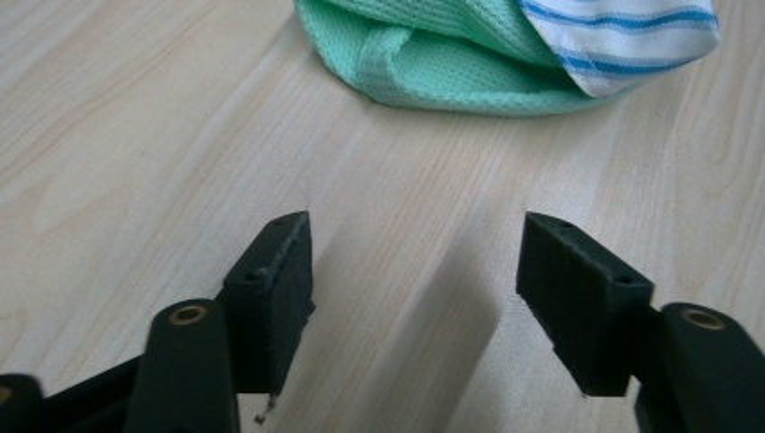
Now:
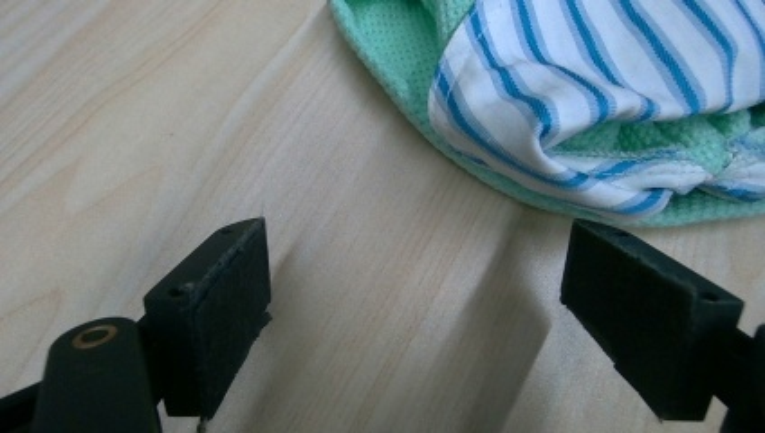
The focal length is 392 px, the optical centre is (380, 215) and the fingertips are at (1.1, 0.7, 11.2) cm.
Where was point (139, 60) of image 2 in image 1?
[111, 80]
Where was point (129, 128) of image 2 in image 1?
[100, 147]
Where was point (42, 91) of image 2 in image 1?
[11, 109]
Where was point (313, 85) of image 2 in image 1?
[283, 105]
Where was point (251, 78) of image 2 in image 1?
[223, 98]
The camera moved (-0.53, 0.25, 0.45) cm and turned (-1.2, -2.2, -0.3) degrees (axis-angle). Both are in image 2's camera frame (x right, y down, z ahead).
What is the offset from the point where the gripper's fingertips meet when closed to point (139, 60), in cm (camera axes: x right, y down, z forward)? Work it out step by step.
Same point in image 1: (111, 80)
Lens distortion: small
With the camera's turn undone = (111, 80) rotated by (1.2, 2.2, 0.3) degrees = (131, 73)
Parallax in y = 73 - 60 = 13 px
Pixels from centre = 73 - 215 = -142 px
Depth = (focal length · move down - pixels from centre · move ahead) / parallax = (392 · 0.25 - (-142) · 0.45) / 13 = (98 - (-63.9)) / 13 = 161.9 / 13 = 12.5 cm
Right of the camera = (x - centre x) · depth / focal length = (139 - 380) · 12.5 / 392 = -7.7 cm
Down from the camera = (y - centre y) · depth / focal length = (60 - 215) · 12.5 / 392 = -4.9 cm
From the fingertips = (right, down, depth) - fingertips = (-7.7, -4.9, 12.5) - (1.1, 0.7, 11.2) = (-8.8, -5.6, 1.3) cm
If I closed now, would that point be between the fingertips? no
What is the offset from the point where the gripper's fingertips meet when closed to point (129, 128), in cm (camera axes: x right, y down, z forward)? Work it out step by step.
Same point in image 1: (100, 147)
Lens distortion: small
With the camera's turn undone = (100, 147) rotated by (1.2, 2.2, 0.3) degrees = (121, 139)
Parallax in y = 139 - 128 = 11 px
Pixels from centre = 139 - 215 = -76 px
Depth = (focal length · move down - pixels from centre · move ahead) / parallax = (392 · 0.25 - (-76) · 0.45) / 11 = (98 - (-34.2)) / 11 = 132.2 / 11 = 12.0 cm
Right of the camera = (x - centre x) · depth / focal length = (129 - 380) · 12.0 / 392 = -7.7 cm
Down from the camera = (y - centre y) · depth / focal length = (128 - 215) · 12.0 / 392 = -2.7 cm
From the fingertips = (right, down, depth) - fingertips = (-7.7, -2.7, 12.0) - (1.1, 0.7, 11.2) = (-8.8, -3.4, 0.8) cm
If I closed now, would that point be between the fingertips? no
